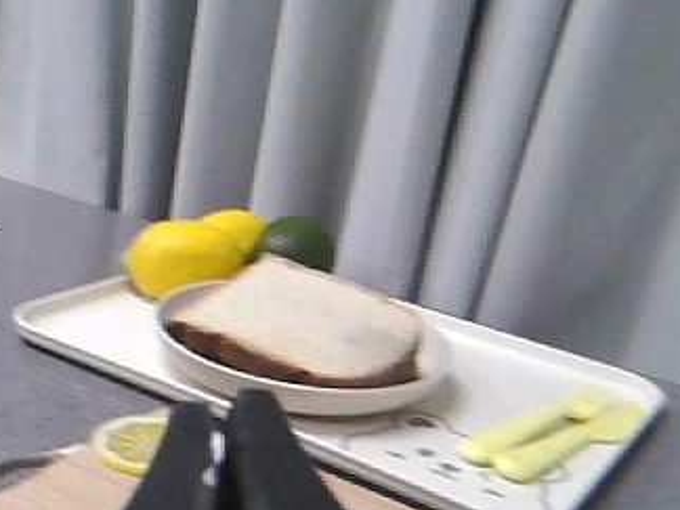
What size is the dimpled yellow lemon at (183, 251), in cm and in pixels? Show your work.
Physical size ≈ 8.0 cm
Edges: (127, 267), (230, 238)
Apparent size = √((230 − 127)² + (267 − 238)²) = 107 px
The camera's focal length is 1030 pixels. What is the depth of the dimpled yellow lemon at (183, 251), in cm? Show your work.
Distance = focal length × physical size / apparent size = 1030 × 8.0 / 107 = 77.0 cm
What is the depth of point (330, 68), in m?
0.90
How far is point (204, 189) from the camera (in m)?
1.00
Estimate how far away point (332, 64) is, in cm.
89.7
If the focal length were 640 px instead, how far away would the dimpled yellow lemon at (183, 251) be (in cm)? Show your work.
Distance = focal length × physical size / apparent size = 640 × 8.0 / 107 = 47.9 cm
